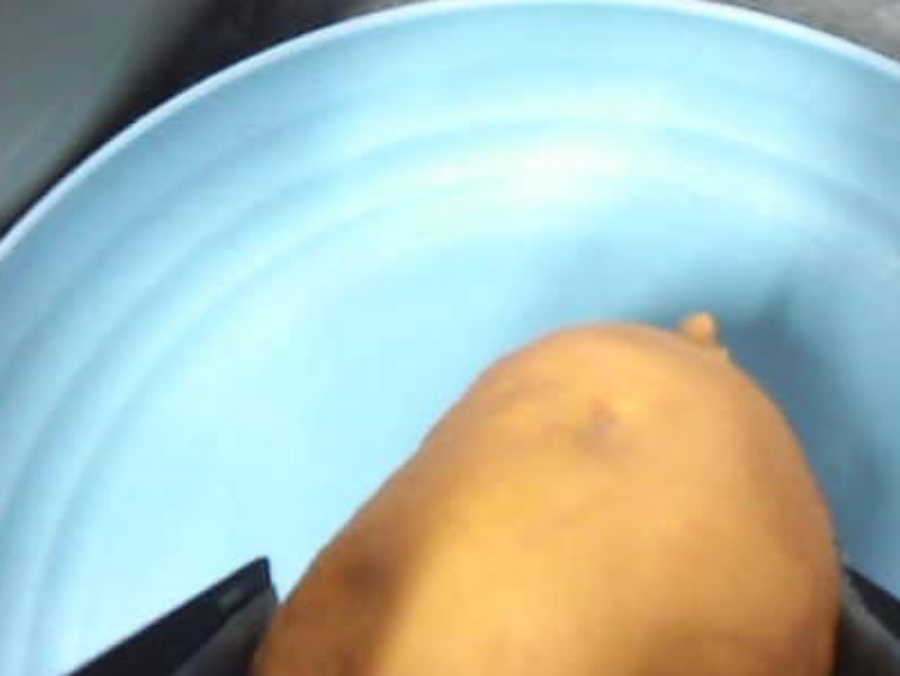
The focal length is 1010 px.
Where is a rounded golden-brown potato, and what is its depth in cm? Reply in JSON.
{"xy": [559, 638], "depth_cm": 8.6}
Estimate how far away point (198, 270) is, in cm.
15.9
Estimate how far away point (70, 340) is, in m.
0.156
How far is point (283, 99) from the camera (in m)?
0.150
